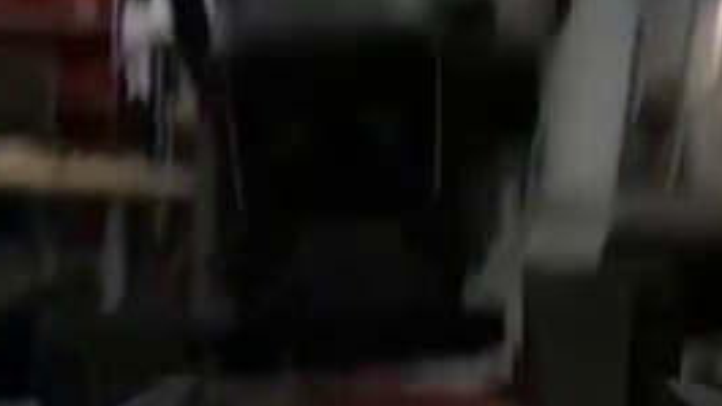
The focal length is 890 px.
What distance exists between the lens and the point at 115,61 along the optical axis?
3.581m

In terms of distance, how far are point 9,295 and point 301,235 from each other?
0.198 ft

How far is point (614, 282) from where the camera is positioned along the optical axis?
0.170 metres

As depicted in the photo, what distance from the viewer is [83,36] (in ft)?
11.772

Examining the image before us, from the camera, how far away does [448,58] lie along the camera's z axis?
0.579 ft

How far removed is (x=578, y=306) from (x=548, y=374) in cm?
1.4

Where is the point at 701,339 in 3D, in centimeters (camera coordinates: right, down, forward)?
(7.3, 2.9, 18.6)

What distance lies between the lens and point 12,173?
9.377 feet

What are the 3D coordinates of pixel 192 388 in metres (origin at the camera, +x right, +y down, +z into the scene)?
(-0.019, 0.021, 0.101)

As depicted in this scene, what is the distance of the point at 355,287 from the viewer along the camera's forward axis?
183mm

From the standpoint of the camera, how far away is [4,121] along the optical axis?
3.220m

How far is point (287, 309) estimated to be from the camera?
181 millimetres

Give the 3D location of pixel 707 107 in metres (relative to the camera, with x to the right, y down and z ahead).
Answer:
(1.631, -0.444, 4.189)

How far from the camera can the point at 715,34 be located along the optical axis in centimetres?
417.0
